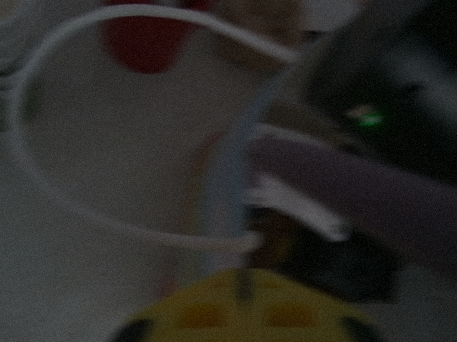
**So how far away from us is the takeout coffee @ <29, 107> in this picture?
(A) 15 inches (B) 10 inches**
B

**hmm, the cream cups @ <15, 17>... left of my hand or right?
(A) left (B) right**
A

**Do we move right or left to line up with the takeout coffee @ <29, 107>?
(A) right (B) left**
B

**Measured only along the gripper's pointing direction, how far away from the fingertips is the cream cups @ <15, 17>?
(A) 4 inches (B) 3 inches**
A

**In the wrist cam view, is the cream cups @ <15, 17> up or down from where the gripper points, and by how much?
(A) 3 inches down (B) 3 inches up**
B

